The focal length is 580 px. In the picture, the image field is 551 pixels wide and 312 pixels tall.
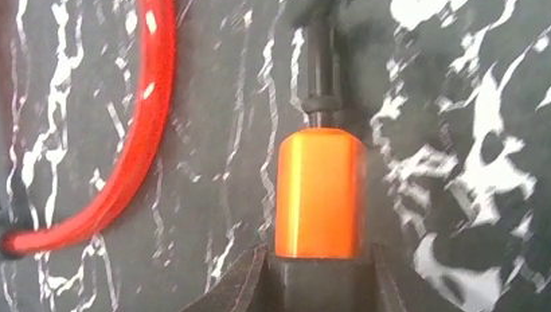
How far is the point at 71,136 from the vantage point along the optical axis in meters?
0.297

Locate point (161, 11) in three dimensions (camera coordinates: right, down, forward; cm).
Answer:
(-4.2, -5.4, 22.5)

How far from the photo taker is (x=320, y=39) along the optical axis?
0.167 metres

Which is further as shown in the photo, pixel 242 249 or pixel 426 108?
pixel 242 249

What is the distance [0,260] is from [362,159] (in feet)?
0.895

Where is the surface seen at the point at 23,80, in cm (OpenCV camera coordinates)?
(-13.2, -4.0, 32.3)

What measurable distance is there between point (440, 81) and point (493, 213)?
39 millimetres

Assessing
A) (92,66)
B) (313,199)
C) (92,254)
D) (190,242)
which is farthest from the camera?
(92,254)

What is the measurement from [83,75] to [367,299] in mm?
205

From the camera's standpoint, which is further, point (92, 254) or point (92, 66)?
point (92, 254)

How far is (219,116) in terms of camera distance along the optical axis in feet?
0.724

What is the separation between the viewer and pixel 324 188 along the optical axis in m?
0.120

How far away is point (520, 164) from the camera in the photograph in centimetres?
14.4

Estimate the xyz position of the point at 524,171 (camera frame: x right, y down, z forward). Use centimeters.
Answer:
(6.4, 0.4, 14.4)

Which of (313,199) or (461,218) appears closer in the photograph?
(313,199)

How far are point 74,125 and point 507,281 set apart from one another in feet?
0.721

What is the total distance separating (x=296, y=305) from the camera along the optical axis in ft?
0.397

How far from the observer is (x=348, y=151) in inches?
4.76

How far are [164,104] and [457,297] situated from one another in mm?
135

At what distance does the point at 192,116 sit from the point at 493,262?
0.128 m

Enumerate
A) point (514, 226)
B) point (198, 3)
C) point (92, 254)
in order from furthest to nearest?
point (92, 254), point (198, 3), point (514, 226)

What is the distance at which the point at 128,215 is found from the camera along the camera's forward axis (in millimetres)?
273

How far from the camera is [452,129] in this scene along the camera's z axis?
0.513 ft
